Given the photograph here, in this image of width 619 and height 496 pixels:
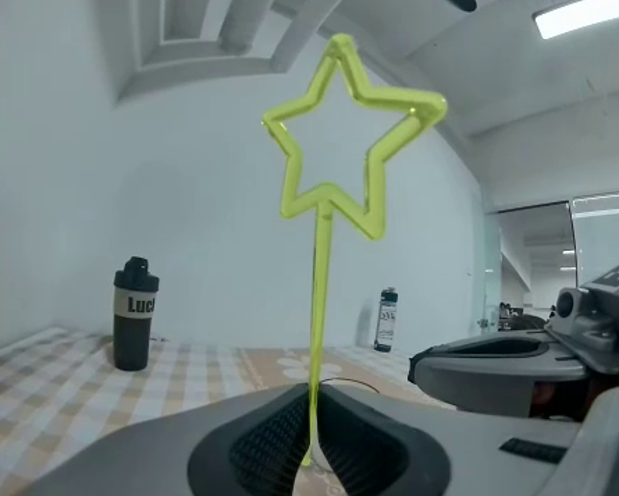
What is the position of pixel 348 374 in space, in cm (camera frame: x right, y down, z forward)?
(10.1, 33.0, 48.5)

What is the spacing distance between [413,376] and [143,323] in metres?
0.445

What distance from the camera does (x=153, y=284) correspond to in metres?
0.354

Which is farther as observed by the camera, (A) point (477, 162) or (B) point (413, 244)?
(A) point (477, 162)

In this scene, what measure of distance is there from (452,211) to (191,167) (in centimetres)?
175.6

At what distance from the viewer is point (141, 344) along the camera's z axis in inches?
12.50

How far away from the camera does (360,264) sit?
2.872ft

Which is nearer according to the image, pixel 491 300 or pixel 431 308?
pixel 431 308

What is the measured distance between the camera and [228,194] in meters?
0.646

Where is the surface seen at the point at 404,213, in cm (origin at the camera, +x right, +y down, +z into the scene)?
(51.4, -19.5, 108.9)

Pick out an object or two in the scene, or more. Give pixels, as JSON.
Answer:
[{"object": "star stick", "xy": [319, 325]}]

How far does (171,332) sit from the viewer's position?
50.8 centimetres

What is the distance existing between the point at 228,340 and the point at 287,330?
194 millimetres

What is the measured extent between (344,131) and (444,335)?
1.445m

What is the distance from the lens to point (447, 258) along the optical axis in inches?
52.67

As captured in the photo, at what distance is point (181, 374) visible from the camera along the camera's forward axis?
339 mm

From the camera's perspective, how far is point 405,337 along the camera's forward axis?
0.995m

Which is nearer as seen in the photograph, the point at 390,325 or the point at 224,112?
the point at 224,112
